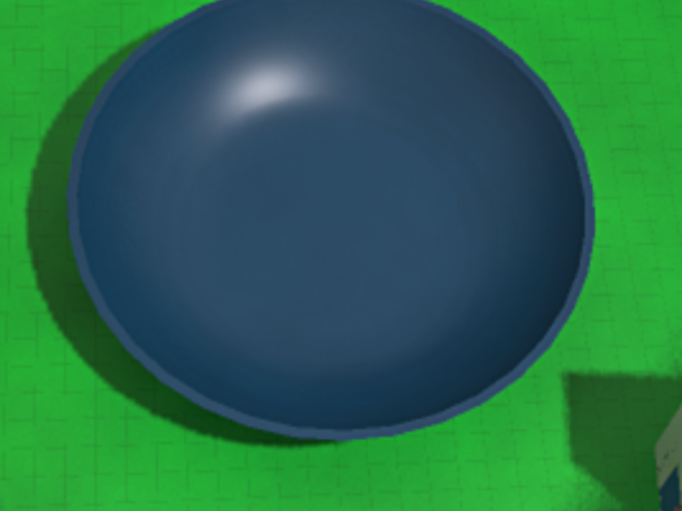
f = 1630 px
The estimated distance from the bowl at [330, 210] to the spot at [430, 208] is three centimetres.
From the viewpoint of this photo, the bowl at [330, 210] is fifty-one centimetres away.
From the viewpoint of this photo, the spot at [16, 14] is fifty-five centimetres away.
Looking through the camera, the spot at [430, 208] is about fifty-two centimetres away.
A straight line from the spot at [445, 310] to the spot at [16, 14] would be eighteen centimetres long.
